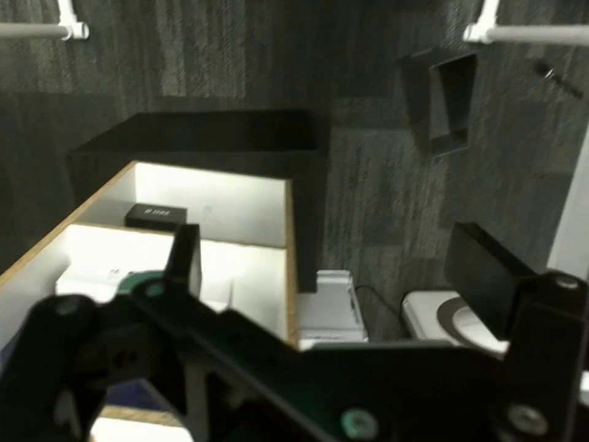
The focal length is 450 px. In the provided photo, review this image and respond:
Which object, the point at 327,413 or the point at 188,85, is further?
the point at 188,85

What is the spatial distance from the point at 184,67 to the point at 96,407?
974 mm

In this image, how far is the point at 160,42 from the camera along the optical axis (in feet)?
3.112

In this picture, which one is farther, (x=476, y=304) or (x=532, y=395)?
(x=476, y=304)

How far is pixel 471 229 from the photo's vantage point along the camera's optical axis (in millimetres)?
155

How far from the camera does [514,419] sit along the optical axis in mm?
70

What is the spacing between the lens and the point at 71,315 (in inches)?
3.76

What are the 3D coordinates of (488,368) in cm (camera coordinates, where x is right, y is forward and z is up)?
(3.4, 8.2, -2.6)

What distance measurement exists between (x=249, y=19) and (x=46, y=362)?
0.986 metres

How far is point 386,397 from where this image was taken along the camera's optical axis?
0.257ft

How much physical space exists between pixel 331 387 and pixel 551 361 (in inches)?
1.67

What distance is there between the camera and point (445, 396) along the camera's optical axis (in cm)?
8.4

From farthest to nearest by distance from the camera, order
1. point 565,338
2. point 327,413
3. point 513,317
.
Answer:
1. point 513,317
2. point 565,338
3. point 327,413

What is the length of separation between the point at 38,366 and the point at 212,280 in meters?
0.416

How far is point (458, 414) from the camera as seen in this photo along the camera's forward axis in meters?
0.080

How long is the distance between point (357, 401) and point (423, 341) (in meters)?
0.034

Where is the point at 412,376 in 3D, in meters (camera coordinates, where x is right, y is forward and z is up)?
(0.022, 0.088, -0.030)

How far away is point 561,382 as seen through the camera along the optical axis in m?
0.078

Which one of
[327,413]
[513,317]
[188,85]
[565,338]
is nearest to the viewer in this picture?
[327,413]

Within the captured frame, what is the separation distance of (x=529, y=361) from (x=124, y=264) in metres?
0.461

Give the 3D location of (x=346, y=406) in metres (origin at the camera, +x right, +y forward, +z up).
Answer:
(0.008, 0.069, -0.028)

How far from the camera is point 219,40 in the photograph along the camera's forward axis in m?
0.959

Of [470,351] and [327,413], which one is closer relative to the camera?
[327,413]
